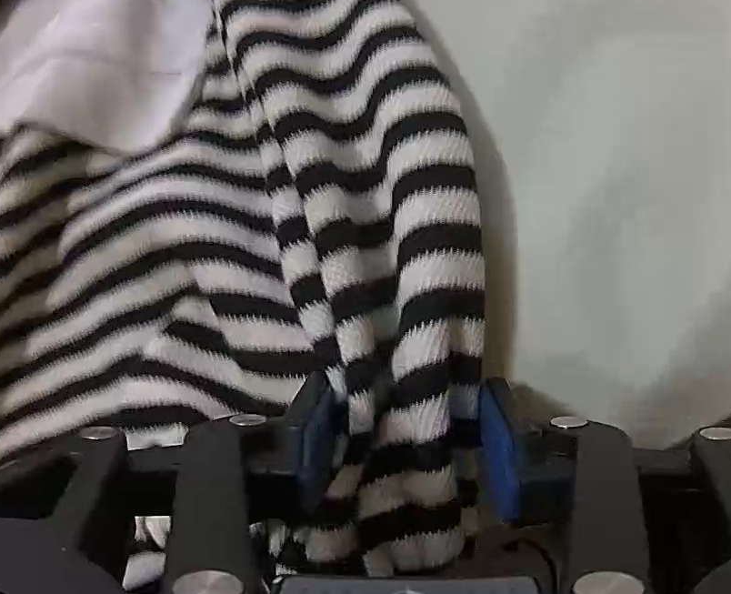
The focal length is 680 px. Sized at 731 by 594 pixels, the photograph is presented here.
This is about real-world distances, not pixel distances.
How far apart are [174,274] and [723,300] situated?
15.9 centimetres

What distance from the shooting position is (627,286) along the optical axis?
175mm

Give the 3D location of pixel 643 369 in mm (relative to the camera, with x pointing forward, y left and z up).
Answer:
(170, -73, -20)

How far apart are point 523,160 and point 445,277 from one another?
6.7 cm

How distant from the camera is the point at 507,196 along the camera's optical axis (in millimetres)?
191

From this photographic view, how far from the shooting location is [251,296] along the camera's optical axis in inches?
7.58

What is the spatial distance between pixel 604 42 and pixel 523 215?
0.062 meters

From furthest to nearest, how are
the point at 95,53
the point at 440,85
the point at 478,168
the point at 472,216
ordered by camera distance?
1. the point at 95,53
2. the point at 478,168
3. the point at 440,85
4. the point at 472,216

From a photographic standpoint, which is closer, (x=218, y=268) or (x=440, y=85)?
(x=440, y=85)

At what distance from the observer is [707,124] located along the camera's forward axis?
0.576ft

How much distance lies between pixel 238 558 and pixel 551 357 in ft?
0.423

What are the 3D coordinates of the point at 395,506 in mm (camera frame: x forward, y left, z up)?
(137, -6, -43)

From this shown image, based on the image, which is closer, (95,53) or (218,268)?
(218,268)

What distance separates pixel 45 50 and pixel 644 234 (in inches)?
8.29

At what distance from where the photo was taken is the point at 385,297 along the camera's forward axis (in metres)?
0.151

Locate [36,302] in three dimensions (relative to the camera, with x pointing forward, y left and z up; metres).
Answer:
(0.219, 0.114, -0.004)

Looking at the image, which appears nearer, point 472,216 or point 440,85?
point 472,216

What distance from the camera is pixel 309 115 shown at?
183 mm

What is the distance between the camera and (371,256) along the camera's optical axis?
0.511 feet

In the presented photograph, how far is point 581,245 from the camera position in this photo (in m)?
0.181

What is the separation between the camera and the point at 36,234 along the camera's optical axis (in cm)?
21.9

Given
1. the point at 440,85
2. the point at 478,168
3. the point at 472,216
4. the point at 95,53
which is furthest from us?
the point at 95,53

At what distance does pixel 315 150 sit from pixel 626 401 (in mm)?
104
